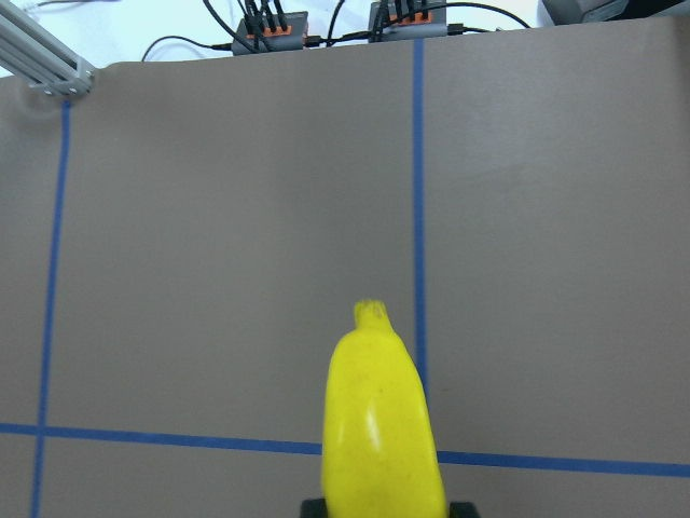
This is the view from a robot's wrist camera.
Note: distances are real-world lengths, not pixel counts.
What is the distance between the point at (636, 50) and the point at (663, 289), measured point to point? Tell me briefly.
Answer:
approx 22.1 cm
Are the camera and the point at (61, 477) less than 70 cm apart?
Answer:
Yes
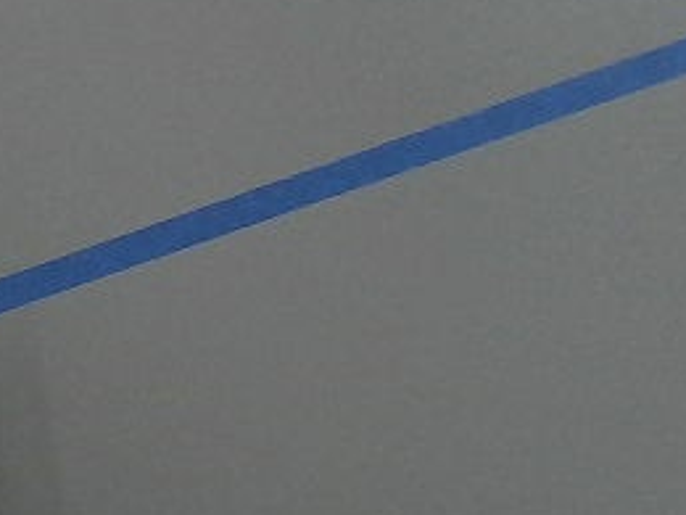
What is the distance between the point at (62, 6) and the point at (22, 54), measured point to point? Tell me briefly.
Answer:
approx 1.9 cm
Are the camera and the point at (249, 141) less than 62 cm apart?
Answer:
Yes
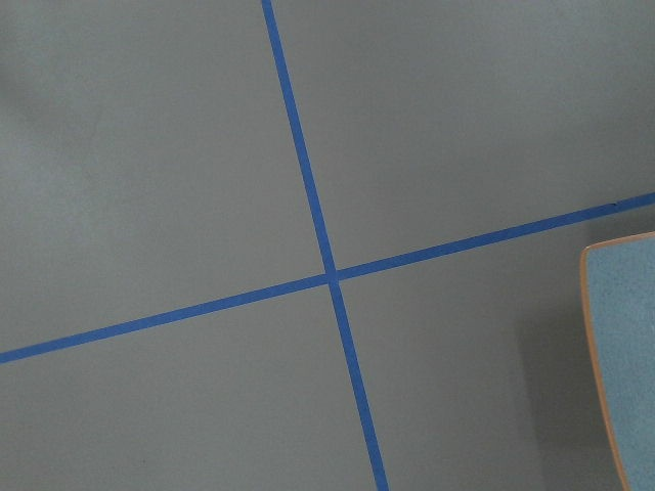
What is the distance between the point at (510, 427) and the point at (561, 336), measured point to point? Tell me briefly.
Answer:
approx 9.2 cm
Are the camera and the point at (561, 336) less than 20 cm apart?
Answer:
No
